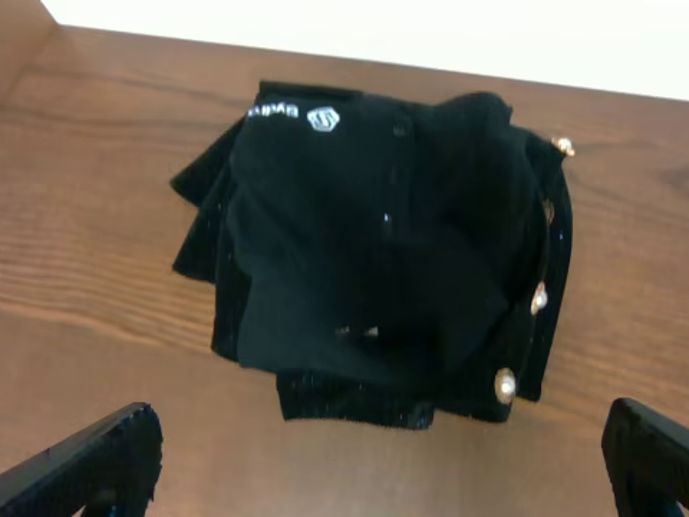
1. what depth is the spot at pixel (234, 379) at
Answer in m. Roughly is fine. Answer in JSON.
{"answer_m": 0.39}
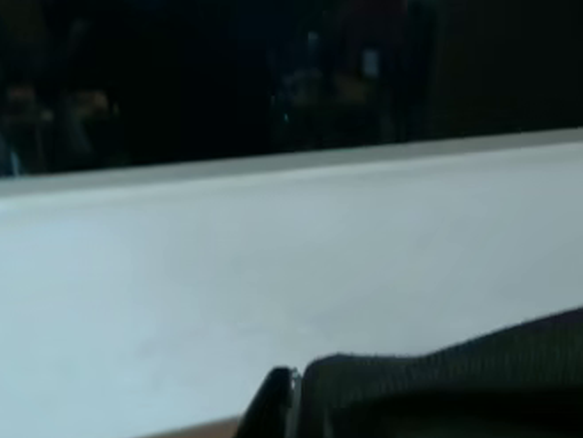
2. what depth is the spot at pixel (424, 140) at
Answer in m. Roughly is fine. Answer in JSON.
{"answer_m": 0.84}
